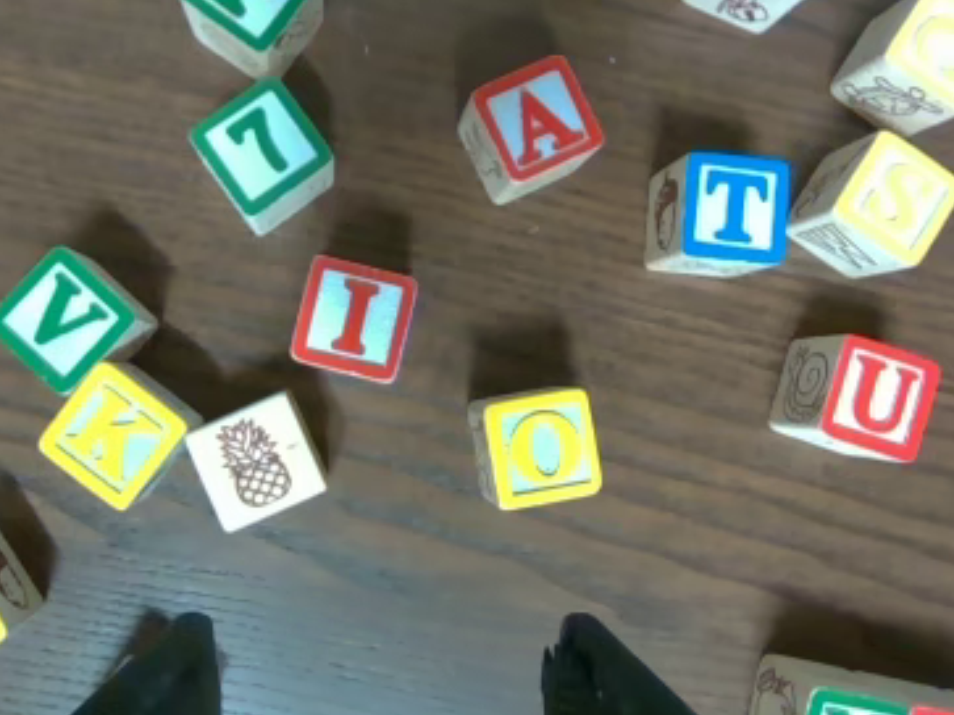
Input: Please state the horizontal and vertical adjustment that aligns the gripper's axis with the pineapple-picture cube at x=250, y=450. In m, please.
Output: left by 0.034 meters, down by 0.052 meters
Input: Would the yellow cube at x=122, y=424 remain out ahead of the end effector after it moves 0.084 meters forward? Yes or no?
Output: yes
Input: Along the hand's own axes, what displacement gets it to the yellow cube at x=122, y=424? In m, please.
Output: left by 0.068 meters, down by 0.045 meters, forward by 0.129 meters
